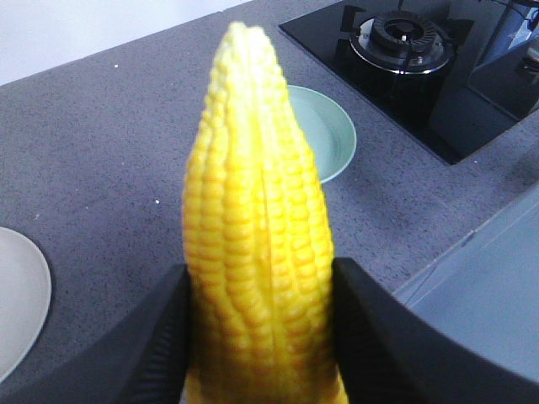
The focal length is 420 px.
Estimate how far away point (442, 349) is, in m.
0.07
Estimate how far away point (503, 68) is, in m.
0.74
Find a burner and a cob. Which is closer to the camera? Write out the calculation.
Burner: pixel (403, 35), depth ~ 72.4 cm
Cob: pixel (257, 194), depth ~ 9.9 cm
Depths: 9.9 < 72.4
Closer: cob
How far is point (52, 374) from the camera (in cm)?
7.0
